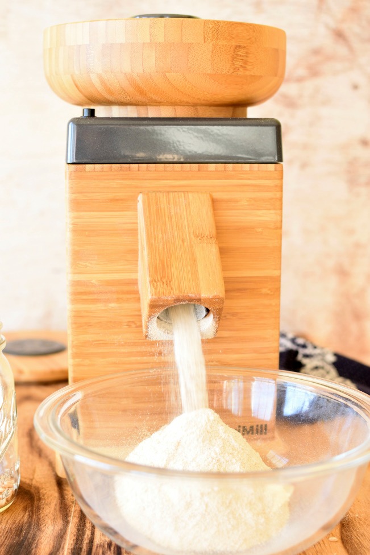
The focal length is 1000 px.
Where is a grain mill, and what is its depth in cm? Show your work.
Position in the image: (169, 187)
Edge pixels: (163, 14), (166, 361)
Size in the image = √((166 − 163)² + (361 − 14)²) = 347 px
True size ≈ 30.0 cm
Depth = focal length × true size / size in the image = 1000 × 30.0 / 347 = 86.5 cm
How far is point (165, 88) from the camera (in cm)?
85.2
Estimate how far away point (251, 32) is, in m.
0.845
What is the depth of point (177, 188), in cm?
86.6
